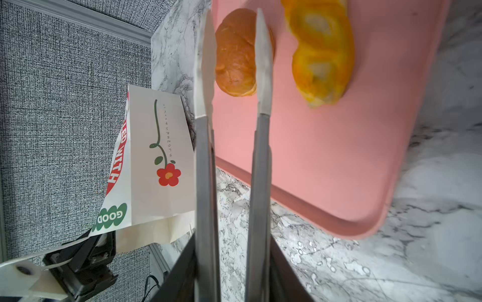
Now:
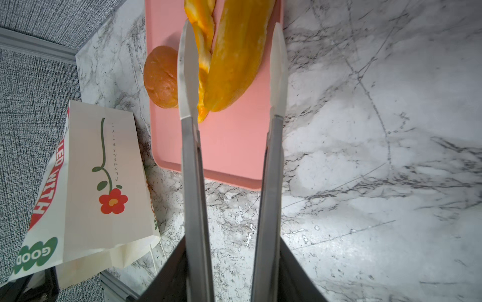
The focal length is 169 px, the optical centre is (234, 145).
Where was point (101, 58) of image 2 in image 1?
[169, 38]
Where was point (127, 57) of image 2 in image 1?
[191, 36]
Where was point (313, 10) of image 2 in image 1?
out of view
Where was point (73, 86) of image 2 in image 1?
[146, 68]
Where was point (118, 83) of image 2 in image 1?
[180, 65]
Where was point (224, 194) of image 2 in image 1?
[278, 216]
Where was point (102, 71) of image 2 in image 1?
[168, 52]
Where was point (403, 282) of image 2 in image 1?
out of view
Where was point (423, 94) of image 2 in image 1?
out of view
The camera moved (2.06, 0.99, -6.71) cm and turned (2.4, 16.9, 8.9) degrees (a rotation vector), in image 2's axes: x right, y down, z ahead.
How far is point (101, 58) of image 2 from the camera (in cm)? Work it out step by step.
Same point in image 1: (169, 38)
Lens distortion: small, but non-square pixels can throw off triangulation
Depth: about 47.1 cm
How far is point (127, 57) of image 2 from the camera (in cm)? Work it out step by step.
Same point in image 1: (191, 36)
Lens distortion: small, but non-square pixels can throw off triangulation
Depth: about 40.0 cm
